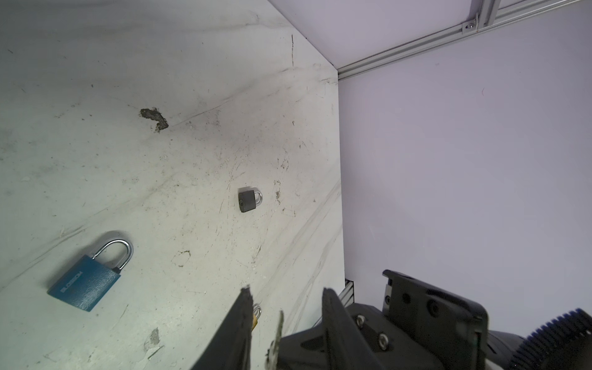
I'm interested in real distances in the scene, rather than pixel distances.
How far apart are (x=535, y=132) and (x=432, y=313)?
0.674m

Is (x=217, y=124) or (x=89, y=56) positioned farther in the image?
(x=217, y=124)

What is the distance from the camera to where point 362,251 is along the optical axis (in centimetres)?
77.4

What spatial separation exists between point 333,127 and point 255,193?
40.8 centimetres

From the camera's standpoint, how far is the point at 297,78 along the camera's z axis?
51.6 centimetres

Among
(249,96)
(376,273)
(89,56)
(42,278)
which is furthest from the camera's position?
(376,273)

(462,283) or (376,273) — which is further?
(376,273)

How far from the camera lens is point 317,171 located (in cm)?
59.1

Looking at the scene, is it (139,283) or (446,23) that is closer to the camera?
(139,283)

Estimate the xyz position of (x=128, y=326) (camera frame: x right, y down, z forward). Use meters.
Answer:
(-0.184, 0.145, 0.226)

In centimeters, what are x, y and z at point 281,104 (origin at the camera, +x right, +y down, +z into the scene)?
(-3.3, -16.6, 45.8)

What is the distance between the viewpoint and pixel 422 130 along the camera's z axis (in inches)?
25.62

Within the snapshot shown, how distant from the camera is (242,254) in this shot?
1.179 feet

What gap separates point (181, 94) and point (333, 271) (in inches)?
23.49

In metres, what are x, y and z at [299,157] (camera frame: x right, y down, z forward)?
(0.007, -0.063, 0.513)

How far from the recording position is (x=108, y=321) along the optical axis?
0.212 meters

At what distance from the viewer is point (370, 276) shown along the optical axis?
76.4 centimetres

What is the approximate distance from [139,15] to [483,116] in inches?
30.07

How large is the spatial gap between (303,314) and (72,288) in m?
0.452

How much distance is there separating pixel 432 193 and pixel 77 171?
0.770m

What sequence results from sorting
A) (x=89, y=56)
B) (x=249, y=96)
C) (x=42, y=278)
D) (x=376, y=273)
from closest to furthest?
(x=42, y=278), (x=89, y=56), (x=249, y=96), (x=376, y=273)

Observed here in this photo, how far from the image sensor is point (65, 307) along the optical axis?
0.613 ft

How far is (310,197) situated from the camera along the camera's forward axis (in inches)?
21.87
